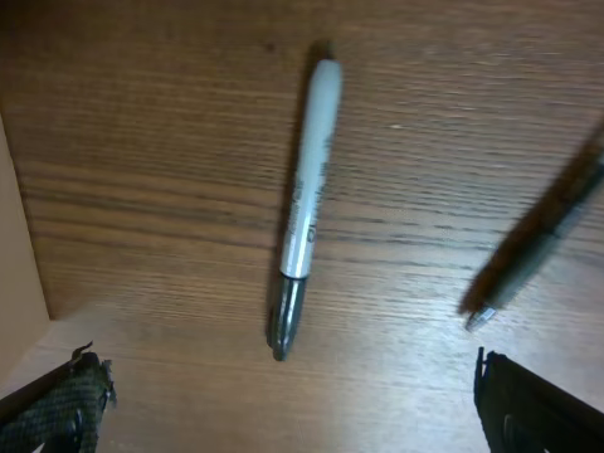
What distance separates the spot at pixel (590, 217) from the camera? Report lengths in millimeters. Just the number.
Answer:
173
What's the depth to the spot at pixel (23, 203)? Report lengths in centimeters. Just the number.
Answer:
17.7
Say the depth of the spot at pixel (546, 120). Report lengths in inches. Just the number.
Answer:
6.2
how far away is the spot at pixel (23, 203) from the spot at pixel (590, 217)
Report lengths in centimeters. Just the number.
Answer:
24.5
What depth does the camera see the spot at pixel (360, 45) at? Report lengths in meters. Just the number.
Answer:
0.147
